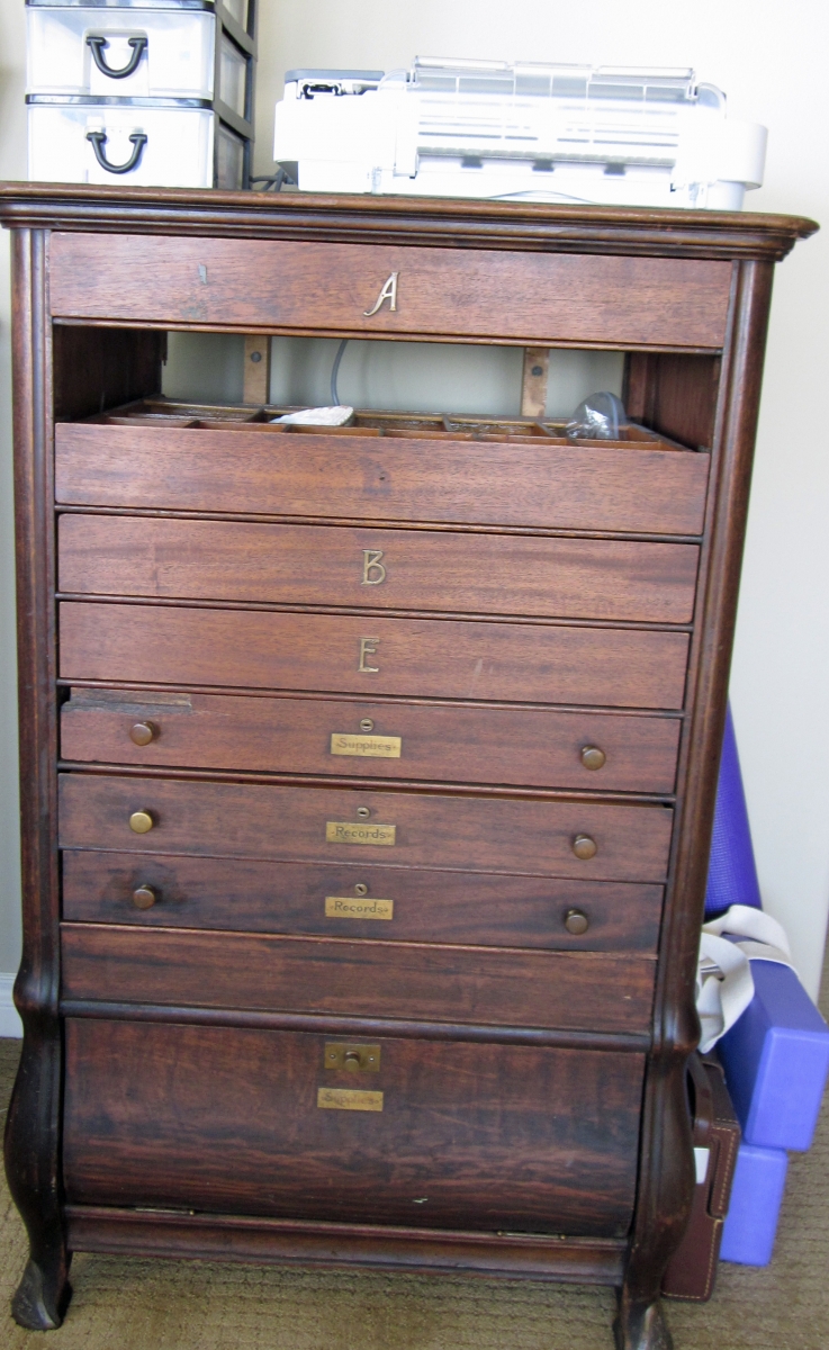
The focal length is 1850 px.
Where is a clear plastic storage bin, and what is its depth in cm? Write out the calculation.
Location: (122, 144)
Endpoints: (28, 140), (213, 149)
Span in the image = √((213 − 28)² + (149 − 140)²) = 185 px
Real span ≈ 17.3 cm
Depth = focal length × real span / span in the image = 1850 × 17.3 / 185 = 173.0 cm
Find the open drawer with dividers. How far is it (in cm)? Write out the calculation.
Location: (379, 470)
Endpoints: (55, 453), (703, 486)
Span in the image = √((703 − 55)² + (486 − 453)²) = 649 px
Real span ≈ 60.2 cm
Depth = focal length × real span / span in the image = 1850 × 60.2 / 649 = 171.6 cm
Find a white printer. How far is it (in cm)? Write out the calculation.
Location: (517, 134)
Endpoints: (278, 126), (764, 146)
Span in the image = √((764 − 278)² + (146 − 126)²) = 486 px
Real span ≈ 44.5 cm
Depth = focal length × real span / span in the image = 1850 × 44.5 / 486 = 169.4 cm
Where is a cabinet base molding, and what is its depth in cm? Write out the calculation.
Location: (344, 1244)
Endpoints: (69, 1229), (620, 1261)
Span in the image = √((620 − 69)² + (1261 − 1229)²) = 552 px
Real span ≈ 56.8 cm
Depth = focal length × real span / span in the image = 1850 × 56.8 / 552 = 190.4 cm
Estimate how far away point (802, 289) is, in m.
2.14
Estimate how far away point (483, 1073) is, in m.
1.86
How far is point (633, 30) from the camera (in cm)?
207.0
